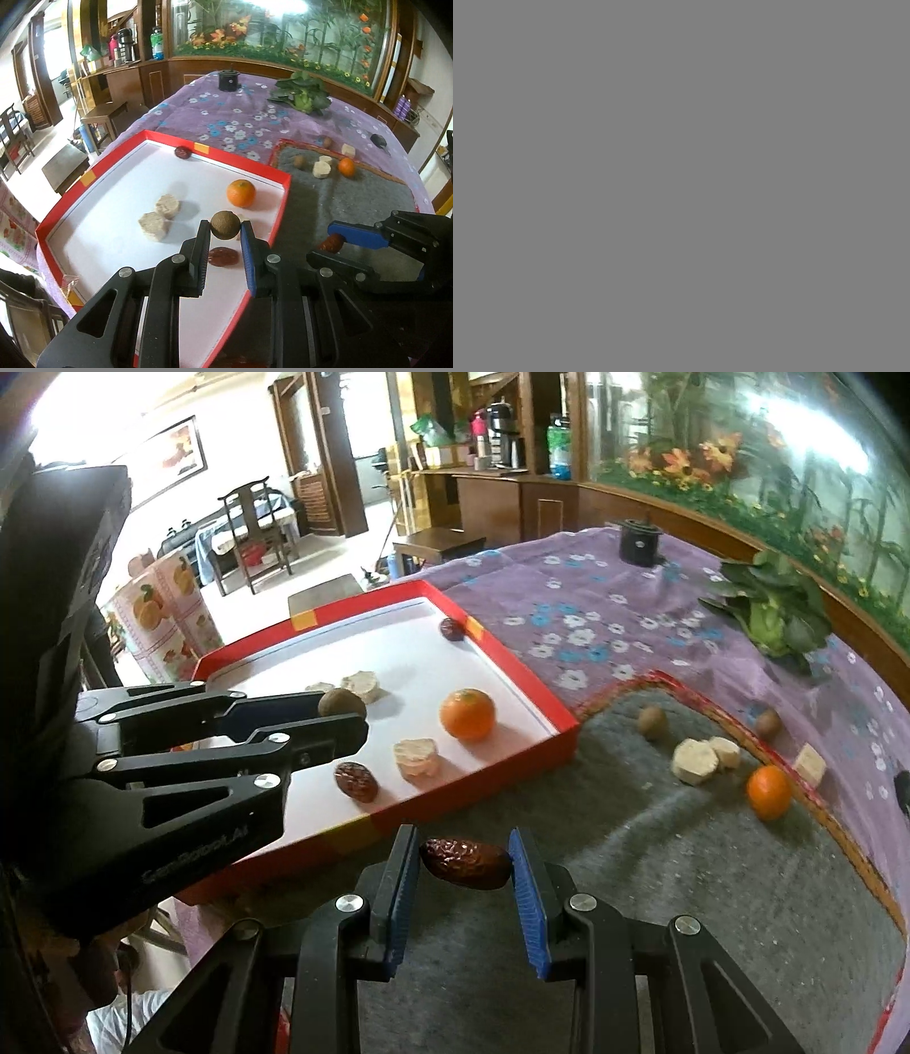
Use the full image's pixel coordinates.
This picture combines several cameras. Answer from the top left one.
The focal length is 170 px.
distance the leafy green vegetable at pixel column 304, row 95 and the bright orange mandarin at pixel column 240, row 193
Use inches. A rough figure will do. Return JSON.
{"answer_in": 15}

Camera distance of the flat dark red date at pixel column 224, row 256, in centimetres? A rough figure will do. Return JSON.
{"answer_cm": 15}

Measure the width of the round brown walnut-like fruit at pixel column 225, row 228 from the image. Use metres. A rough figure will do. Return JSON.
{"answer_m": 0.02}

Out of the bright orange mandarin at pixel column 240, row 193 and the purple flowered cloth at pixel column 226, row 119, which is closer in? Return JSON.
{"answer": "bright orange mandarin"}

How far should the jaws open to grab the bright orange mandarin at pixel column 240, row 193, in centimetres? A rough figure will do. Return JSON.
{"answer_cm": 3}

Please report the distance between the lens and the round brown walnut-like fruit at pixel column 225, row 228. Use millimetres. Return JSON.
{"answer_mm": 116}

